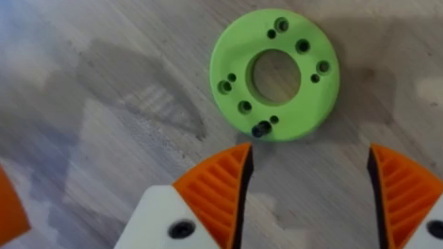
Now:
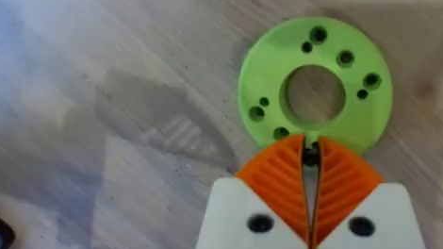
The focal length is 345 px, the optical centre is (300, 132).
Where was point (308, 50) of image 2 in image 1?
[272, 36]
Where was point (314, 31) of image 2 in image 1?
[278, 21]
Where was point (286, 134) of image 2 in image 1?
[248, 108]
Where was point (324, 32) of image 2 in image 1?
[286, 23]
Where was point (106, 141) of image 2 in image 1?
[85, 104]
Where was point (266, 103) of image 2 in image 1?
[233, 79]
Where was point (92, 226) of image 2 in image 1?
[66, 184]
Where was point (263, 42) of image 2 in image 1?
[234, 26]
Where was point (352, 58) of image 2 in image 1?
[308, 47]
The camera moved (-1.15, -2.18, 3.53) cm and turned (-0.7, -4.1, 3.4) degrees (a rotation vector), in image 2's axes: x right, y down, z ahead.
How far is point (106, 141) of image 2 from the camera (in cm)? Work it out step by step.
Match in image 1: (85, 104)
Lens distortion: small
With the camera's turn undone = (85, 104) rotated by (0.7, 4.1, -3.4) degrees = (116, 113)
Parallax in y = 113 − 141 = -28 px
Pixels from centre = 113 − 132 = -19 px
Depth = (focal length × move down − pixels from centre × move ahead) / parallax = (345 × (-2.18) − (-19) × 3.53) / (-28) = (-752.1 − (-67.07)) / (-28) = -685.03 / (-28) = 24.5 cm
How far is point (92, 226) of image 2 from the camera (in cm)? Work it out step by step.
Match in image 1: (66, 184)
Lens distortion: small
With the camera's turn undone = (66, 184) rotated by (0.7, 4.1, -3.4) degrees = (104, 190)
Parallax in y = 190 − 226 = -36 px
Pixels from centre = 190 − 132 = 58 px
Depth = (focal length × move down − pixels from centre × move ahead) / parallax = (345 × (-2.18) − 58 × 3.53) / (-36) = (-752.1 − 204.74) / (-36) = -956.84 / (-36) = 26.6 cm
